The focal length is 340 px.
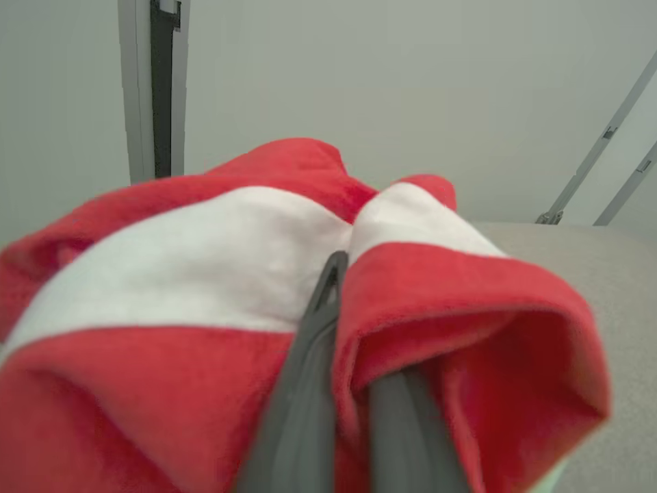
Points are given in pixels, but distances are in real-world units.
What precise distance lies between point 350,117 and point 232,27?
0.23 meters

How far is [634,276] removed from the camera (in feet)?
1.44

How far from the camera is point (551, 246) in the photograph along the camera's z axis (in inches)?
17.95

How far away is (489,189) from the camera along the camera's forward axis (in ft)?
2.88

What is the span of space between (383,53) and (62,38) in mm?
431

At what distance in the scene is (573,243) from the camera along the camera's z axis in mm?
486

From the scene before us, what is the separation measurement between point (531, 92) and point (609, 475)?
30.14 inches

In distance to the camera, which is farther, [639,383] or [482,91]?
[482,91]

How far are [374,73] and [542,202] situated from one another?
68.4 cm

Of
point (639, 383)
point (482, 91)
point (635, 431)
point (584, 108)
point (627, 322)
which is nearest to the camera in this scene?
point (635, 431)

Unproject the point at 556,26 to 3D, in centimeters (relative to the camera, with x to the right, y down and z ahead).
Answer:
(45.5, -44.2, 61.7)

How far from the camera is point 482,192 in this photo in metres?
0.87

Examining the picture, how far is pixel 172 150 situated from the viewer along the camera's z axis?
52.1 centimetres

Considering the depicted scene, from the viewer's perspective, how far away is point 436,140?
69.7 cm

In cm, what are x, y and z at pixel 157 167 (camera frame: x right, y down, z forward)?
(-26.2, -12.1, 53.0)

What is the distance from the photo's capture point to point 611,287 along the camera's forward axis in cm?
39.6

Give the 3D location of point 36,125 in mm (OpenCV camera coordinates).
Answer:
(-370, -153, 435)

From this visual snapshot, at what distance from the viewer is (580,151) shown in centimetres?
85.8

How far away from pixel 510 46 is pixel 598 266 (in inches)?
17.84

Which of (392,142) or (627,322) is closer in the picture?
(627,322)

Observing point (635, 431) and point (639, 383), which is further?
point (639, 383)

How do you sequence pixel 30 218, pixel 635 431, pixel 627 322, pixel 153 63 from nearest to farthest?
pixel 635 431 < pixel 627 322 < pixel 153 63 < pixel 30 218

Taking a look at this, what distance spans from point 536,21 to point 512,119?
0.20 meters
